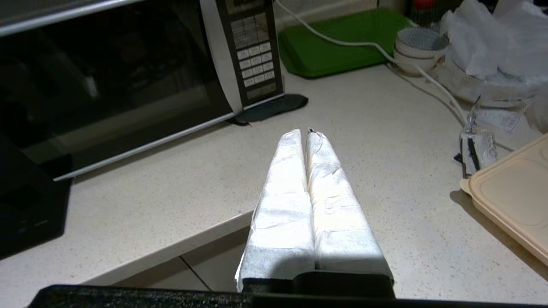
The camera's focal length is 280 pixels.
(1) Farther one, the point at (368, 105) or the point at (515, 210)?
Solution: The point at (368, 105).
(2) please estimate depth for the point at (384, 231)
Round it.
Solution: Approximately 40 cm.
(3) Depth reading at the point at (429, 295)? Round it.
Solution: Approximately 34 cm.
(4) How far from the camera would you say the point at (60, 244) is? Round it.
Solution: Approximately 43 cm.
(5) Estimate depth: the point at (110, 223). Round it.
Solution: Approximately 45 cm.
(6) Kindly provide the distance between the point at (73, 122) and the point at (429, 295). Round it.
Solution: Approximately 58 cm.
